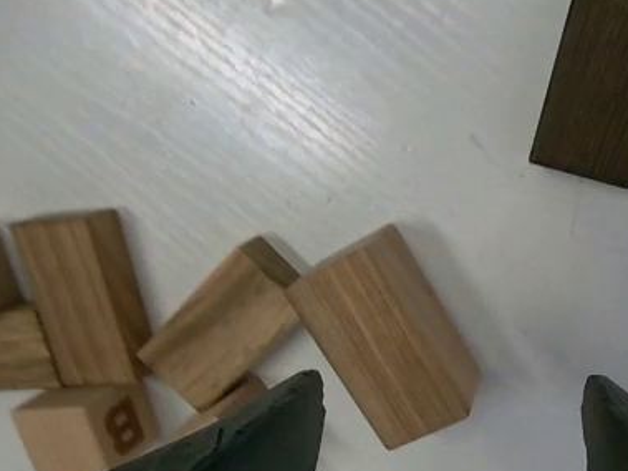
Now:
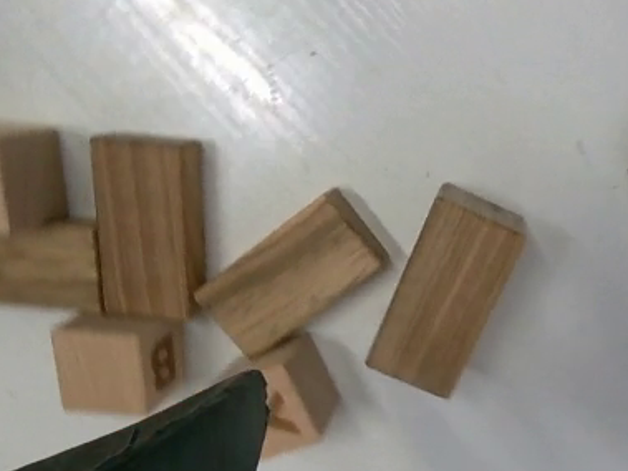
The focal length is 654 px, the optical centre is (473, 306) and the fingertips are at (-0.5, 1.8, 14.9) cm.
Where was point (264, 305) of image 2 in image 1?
[202, 360]
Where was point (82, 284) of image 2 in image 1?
[38, 363]
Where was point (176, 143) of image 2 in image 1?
[88, 215]
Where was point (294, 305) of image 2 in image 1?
[230, 357]
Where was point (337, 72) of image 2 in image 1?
[214, 117]
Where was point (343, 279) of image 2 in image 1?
[271, 328]
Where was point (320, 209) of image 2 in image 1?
[237, 260]
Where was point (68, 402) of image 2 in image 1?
out of view
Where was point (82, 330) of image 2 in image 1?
[36, 408]
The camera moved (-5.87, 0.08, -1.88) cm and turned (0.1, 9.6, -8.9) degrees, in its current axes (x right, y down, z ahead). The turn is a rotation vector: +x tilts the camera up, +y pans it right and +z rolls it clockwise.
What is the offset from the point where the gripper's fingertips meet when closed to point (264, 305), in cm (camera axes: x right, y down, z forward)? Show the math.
Match in image 1: (202, 360)
Lens distortion: small
With the camera's turn undone = (202, 360) rotated by (-0.1, -9.6, 8.9) degrees = (57, 311)
Parallax in x = 57 − 264 = -207 px
Pixels from centre = 57 − 473 = -416 px
Depth = (focal length × move right − pixels from centre × move ahead) ÷ parallax = (654 × (-5.87) − (-416) × (-1.88)) ÷ (-207) = (-3838.98 − 782.08) ÷ (-207) = -4621.06 ÷ (-207) = 22.3 cm
Right of the camera = (x − centre x) × depth ÷ focal length = (264 − 473) × 22.3 ÷ 654 = -7.1 cm
Down from the camera = (y − centre y) × depth ÷ focal length = (305 − 306) × 22.3 ÷ 654 = 0.0 cm
Offset = (right, down, depth) − fingertips = (-7.1, 0.0, 22.3) − (-0.5, 1.8, 14.9) = (-6.6, -1.8, 7.4) cm
Between the fingers? no
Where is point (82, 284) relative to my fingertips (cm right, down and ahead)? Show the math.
Match in image 1: (38, 363)
Lens distortion: small
With the camera's turn undone = (38, 363) rotated by (-0.1, -9.6, 8.9) degrees = (-146, 285)
Parallax in x = -146 − 82 = -228 px
Pixels from centre = -146 − 473 = -619 px
Depth = (focal length × move right − pixels from centre × move ahead) ÷ parallax = (654 × (-5.87) − (-619) × (-1.88)) ÷ (-228) = (-3838.98 − 1163.72) ÷ (-228) = -5002.7 ÷ (-228) = 21.9 cm
Right of the camera ≈ -13.3 cm
Down from the camera ≈ -0.8 cm
Offset = (right, down, depth) − fingertips = (-13.3, -0.8, 21.9) − (-0.5, 1.8, 14.9) = (-12.8, -2.6, 7.0) cm
Between the fingers? no
